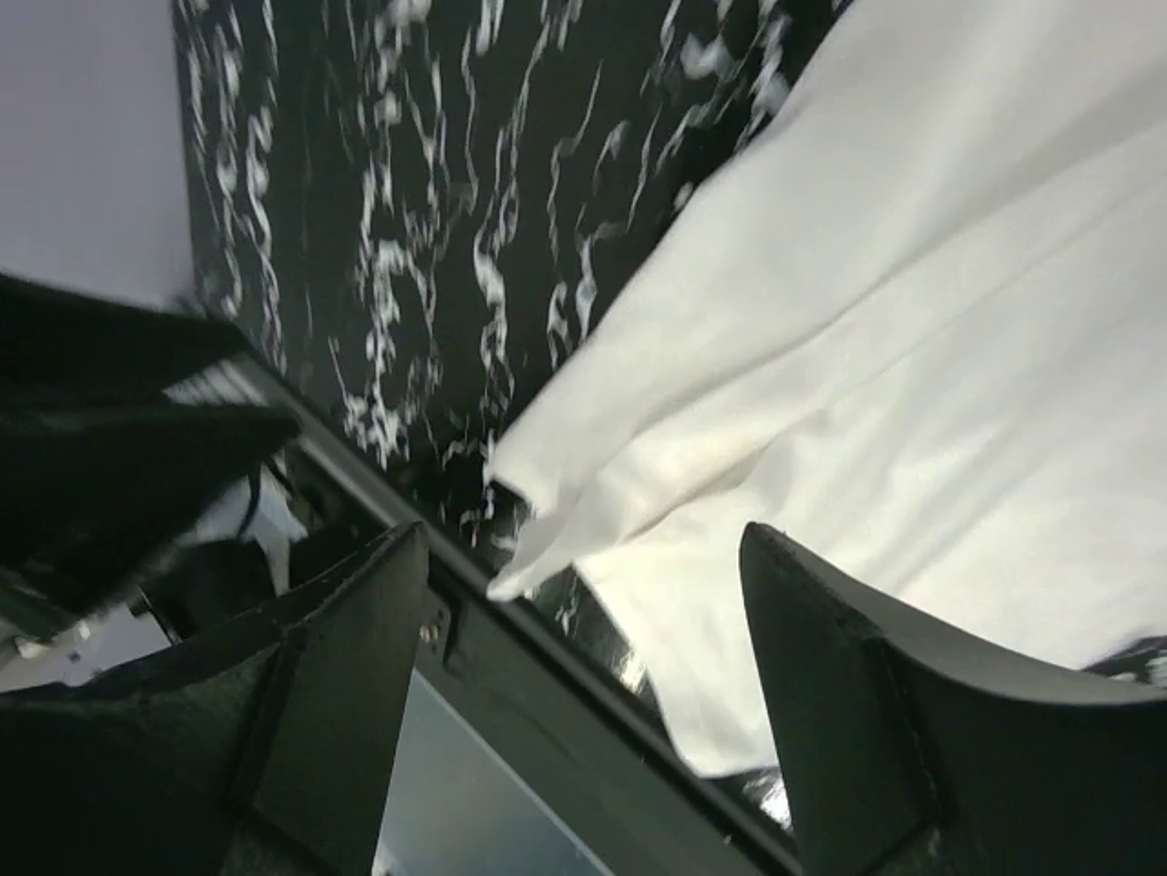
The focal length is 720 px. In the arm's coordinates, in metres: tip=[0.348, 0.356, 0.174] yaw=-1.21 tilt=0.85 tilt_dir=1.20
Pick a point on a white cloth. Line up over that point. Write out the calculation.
White cloth: at (885, 347)
Spot straight below the gripper: (847, 394)
Error right in the picture ≈ 0.011 m
Error up in the picture ≈ 0.018 m
Picture right, in the arm's axes = (cos(yaw), sin(yaw)) = (cos(-1.21), sin(-1.21)) = (0.353, -0.936)
Picture up, in the arm's axes = (-sin(yaw), cos(yaw)) = (0.936, 0.353)
Move = error right · picture right + error up · picture up = 0.011 · (0.353, -0.936) + 0.018 · (0.936, 0.353) = (0.021, -0.004) m
New position = tip + move = (0.348, 0.356) + (0.021, -0.004) = (0.369, 0.352) m
Distance to move = √(0.021² + (-0.004)²) = 0.021 m
Lined up already (within 0.02 m)? 0.021 ≥ 0.02, so no
